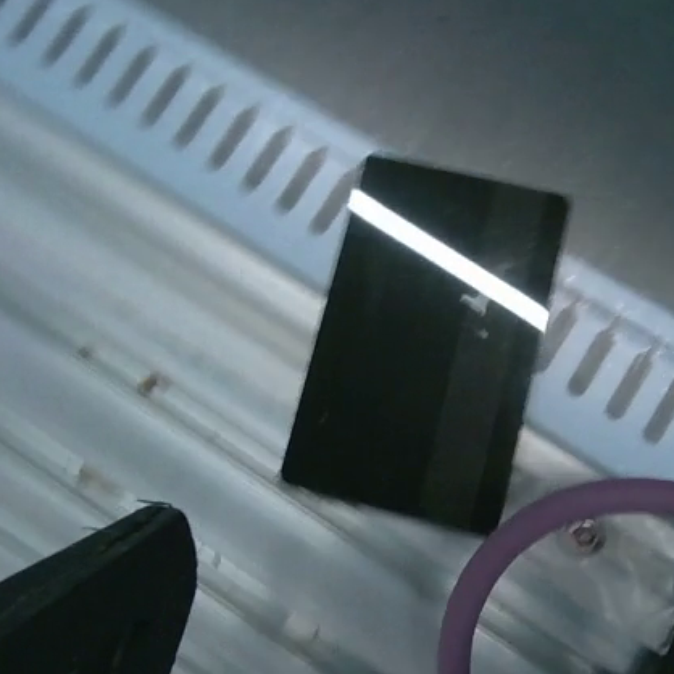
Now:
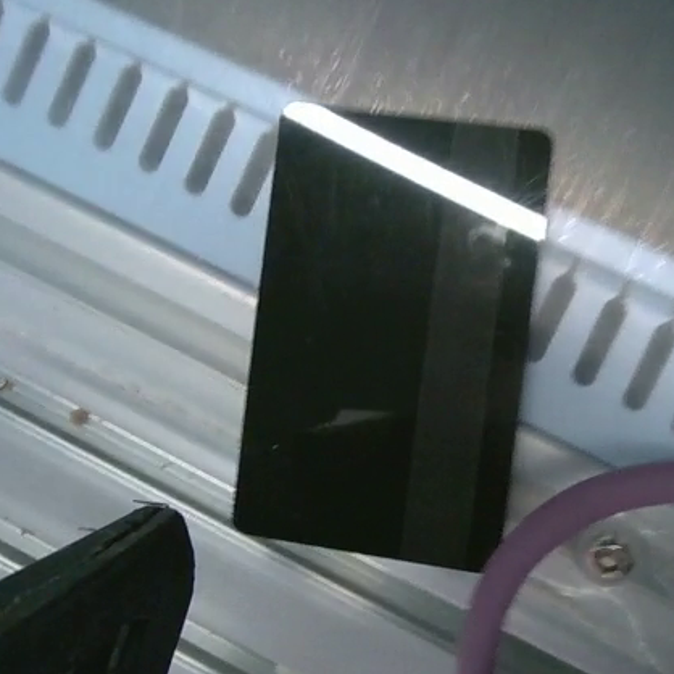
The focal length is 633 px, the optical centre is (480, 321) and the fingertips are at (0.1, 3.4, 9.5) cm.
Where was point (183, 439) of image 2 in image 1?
[242, 411]
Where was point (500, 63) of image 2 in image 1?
[535, 141]
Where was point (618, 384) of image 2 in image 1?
[602, 397]
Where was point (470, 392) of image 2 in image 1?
[486, 391]
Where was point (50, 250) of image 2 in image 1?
[155, 244]
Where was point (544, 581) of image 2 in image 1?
[528, 554]
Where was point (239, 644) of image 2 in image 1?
[265, 586]
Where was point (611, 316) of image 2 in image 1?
[602, 344]
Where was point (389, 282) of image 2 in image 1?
[432, 299]
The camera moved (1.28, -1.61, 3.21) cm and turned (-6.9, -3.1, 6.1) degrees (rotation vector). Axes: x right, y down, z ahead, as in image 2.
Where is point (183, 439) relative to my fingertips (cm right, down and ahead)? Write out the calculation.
In image 1: (242, 411)
Lens distortion: small
Without the rotation = (242, 411) rotated by (6.9, 3.1, -6.1) degrees = (289, 356)
Disparity in x = 289 - 183 = 106 px
Pixels from centre = 289 - 480 = -191 px
Depth = (focal length * move right - pixels from centre * move ahead) / disparity = (633 * 1.28 - (-191) * 3.21) / 106 = (810.24 - (-613.11)) / 106 = 1423.35 / 106 = 13.4 cm
Right of the camera = (x - centre x) * depth / focal length = (183 - 480) * 13.4 / 633 = -6.3 cm
Down from the camera = (y - centre y) * depth / focal length = (439 - 321) * 13.4 / 633 = 2.5 cm
Offset = (right, down, depth) - fingertips = (-6.3, 2.5, 13.4) - (0.1, 3.4, 9.5) = (-6.4, -0.9, 3.9) cm
Is that point where the fingertips would close? no
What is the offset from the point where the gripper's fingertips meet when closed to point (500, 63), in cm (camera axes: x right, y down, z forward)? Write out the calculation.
In image 1: (535, 141)
Lens distortion: small
Without the rotation = (535, 141) rotated by (6.9, 3.1, -6.1) degrees = (548, 47)
Disparity in x = 548 - 500 = 48 px
Pixels from centre = 548 - 480 = 68 px
Depth = (focal length * move right - pixels from centre * move ahead) / disparity = (633 * 1.28 - 68 * 3.21) / 48 = (810.24 - 218.28) / 48 = 591.96 / 48 = 12.3 cm
Right of the camera = (x - centre x) * depth / focal length = (500 - 480) * 12.3 / 633 = 0.4 cm
Down from the camera = (y - centre y) * depth / focal length = (63 - 321) * 12.3 / 633 = -5.0 cm
Offset = (right, down, depth) - fingertips = (0.4, -5.0, 12.3) - (0.1, 3.4, 9.5) = (0.3, -8.4, 2.8) cm
Is that point where the fingertips would close? no
